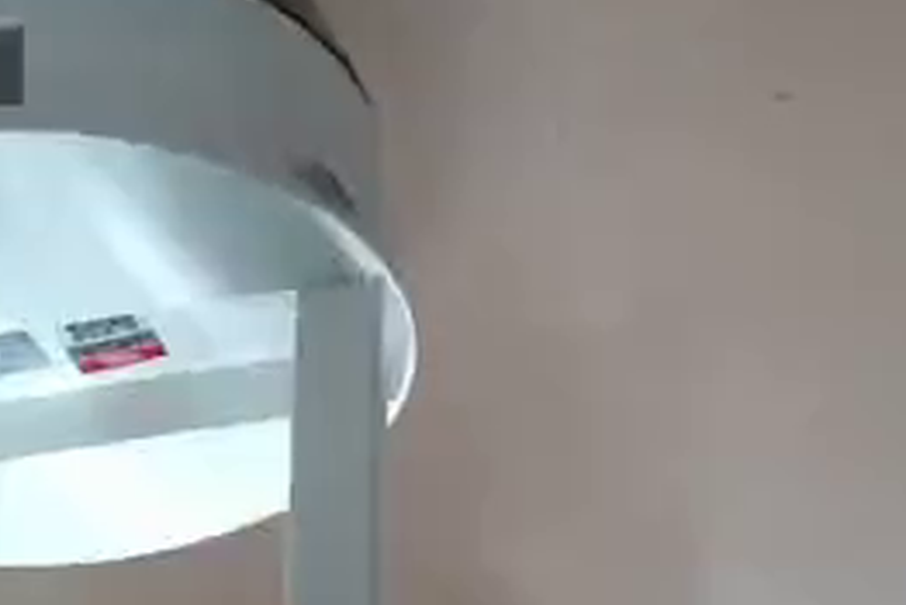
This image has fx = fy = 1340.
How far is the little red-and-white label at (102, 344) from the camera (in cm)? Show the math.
Real size ≈ 1.4 cm
Edge pixels: (66, 350), (155, 337)
Size in the image = sqrt((155 - 66)^2 + (350 - 337)^2) = 90 px
Distance from the camera = focal length * real size / size in the image = 1340 * 1.4 / 90 = 20.8 cm
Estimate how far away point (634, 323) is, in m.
0.288
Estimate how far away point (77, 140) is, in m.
0.162
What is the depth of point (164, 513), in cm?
24.1
